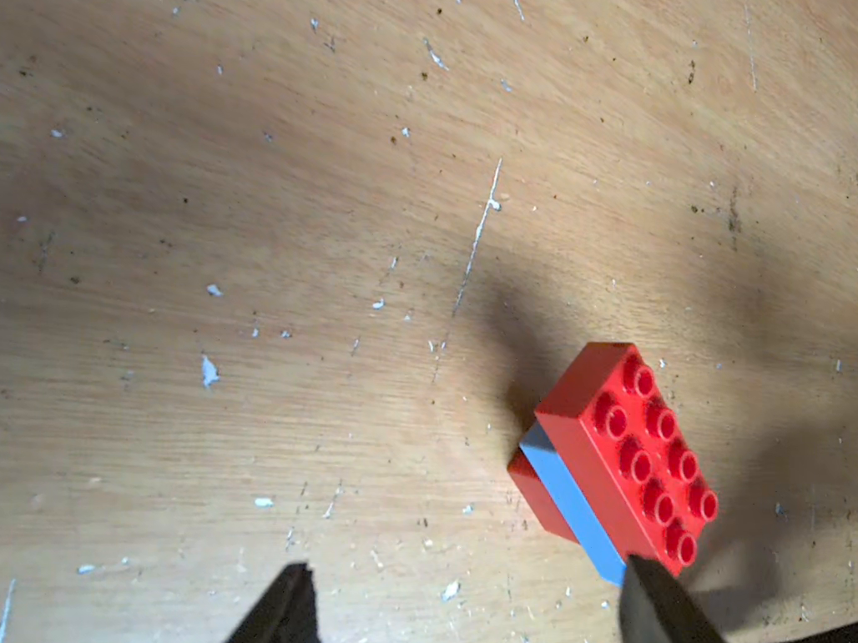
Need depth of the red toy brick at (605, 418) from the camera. around 158 millimeters
